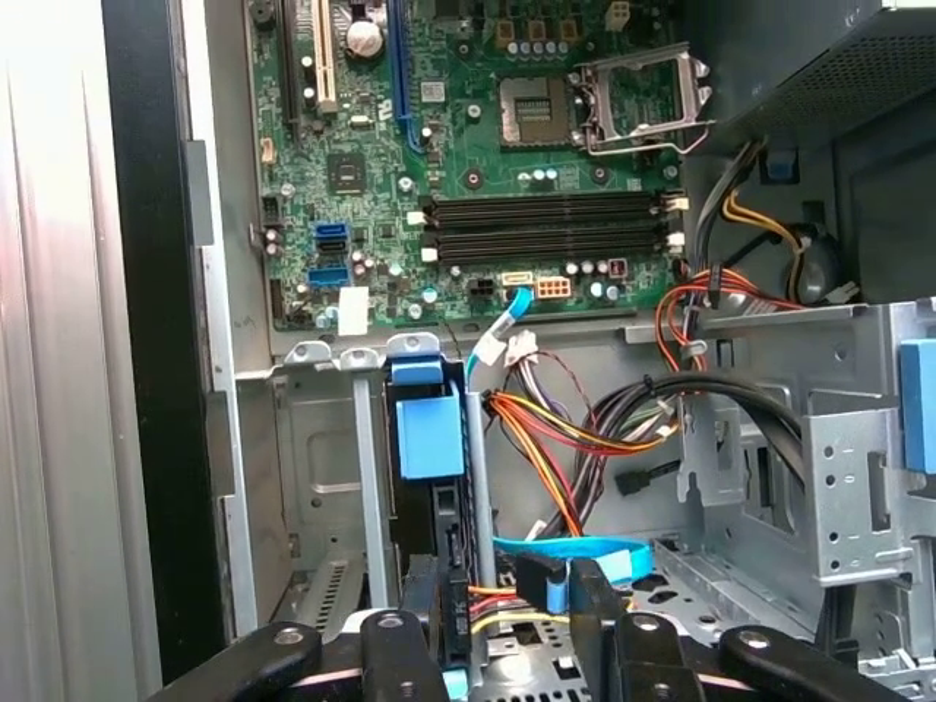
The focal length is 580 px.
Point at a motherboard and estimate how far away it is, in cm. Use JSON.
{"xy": [443, 167], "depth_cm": 33.6}
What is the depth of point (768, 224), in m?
0.30
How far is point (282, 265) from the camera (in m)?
0.33
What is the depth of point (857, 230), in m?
0.36
